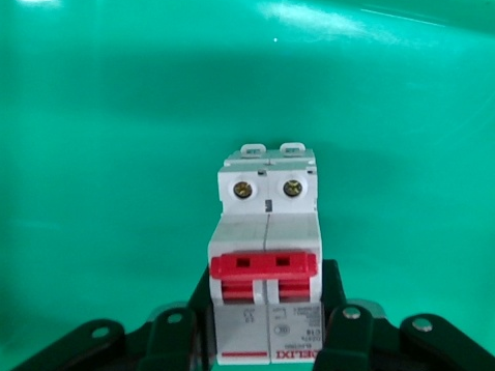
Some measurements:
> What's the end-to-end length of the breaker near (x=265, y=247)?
84 mm.
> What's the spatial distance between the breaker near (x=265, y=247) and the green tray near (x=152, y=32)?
114 mm.
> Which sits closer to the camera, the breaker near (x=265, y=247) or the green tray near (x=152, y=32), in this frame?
The breaker.
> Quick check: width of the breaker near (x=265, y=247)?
36 mm.
